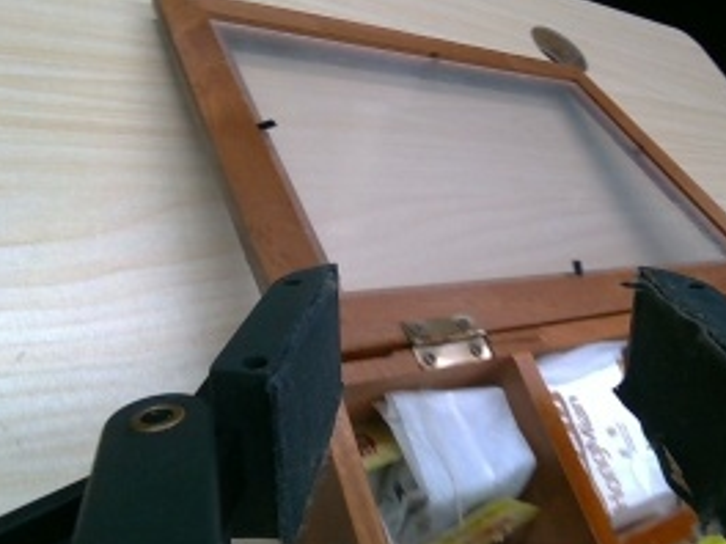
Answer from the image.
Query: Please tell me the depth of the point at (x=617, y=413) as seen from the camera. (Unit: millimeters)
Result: 192 millimeters
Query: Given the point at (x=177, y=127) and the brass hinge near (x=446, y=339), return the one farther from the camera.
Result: the point at (x=177, y=127)
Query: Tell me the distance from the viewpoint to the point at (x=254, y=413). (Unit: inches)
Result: 2.9 inches
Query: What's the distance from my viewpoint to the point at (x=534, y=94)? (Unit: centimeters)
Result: 36.3 centimeters
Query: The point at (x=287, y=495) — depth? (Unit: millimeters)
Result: 75 millimeters
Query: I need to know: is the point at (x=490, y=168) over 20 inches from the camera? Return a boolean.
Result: false
